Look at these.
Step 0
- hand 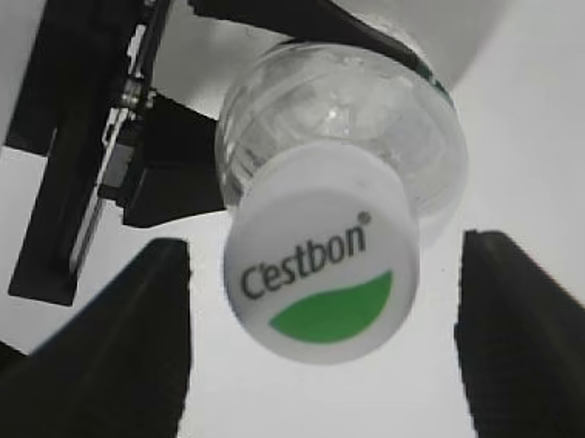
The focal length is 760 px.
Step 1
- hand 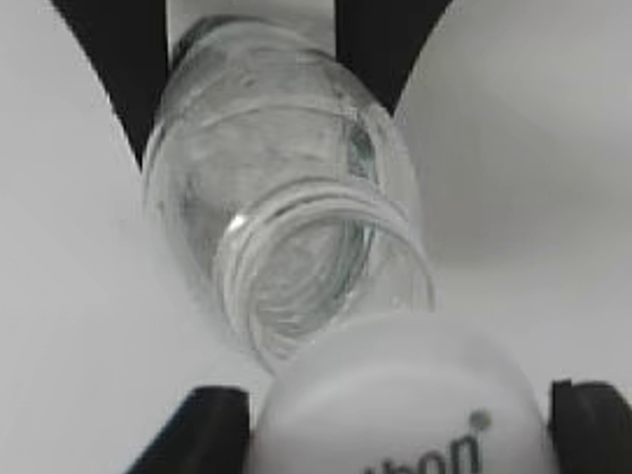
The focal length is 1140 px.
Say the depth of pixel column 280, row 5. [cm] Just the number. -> 31.5
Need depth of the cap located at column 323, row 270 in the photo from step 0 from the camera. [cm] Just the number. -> 12.4
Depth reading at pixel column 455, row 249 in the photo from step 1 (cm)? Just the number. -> 34.0
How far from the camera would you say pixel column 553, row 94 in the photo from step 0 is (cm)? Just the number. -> 27.4
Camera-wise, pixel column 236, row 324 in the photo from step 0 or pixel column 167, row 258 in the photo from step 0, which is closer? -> pixel column 167, row 258 in the photo from step 0
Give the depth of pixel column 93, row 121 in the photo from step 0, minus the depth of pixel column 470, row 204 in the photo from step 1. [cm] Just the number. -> -14.9
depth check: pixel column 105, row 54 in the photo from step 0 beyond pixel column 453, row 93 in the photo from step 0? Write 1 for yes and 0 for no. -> 0
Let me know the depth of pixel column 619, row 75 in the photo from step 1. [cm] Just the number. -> 33.7
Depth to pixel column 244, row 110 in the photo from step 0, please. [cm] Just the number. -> 17.6
